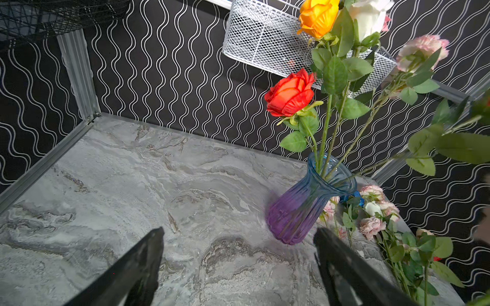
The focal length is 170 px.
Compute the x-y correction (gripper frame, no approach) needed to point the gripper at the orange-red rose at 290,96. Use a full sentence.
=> The in-plane displacement from the gripper axis to the orange-red rose at 290,96 amounts to 7.0 centimeters to the right and 3.5 centimeters up.
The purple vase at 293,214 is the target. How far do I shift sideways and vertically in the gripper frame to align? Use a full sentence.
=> Aligning the claw with the purple vase at 293,214 in the tool frame takes 11.8 centimeters to the right and 21.7 centimeters down.
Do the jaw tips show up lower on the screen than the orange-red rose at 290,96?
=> Yes.
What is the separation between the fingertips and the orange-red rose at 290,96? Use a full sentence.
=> The gap from the gripper tips to the orange-red rose at 290,96 is around 20.5 centimeters.
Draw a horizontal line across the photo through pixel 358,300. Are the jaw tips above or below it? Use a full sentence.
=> The jaw tips appear above pixel 358,300 in the photo.
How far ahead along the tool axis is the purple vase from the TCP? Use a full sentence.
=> The remaining forward travel before the fingers are even with the purple vase is 21.6 centimeters.
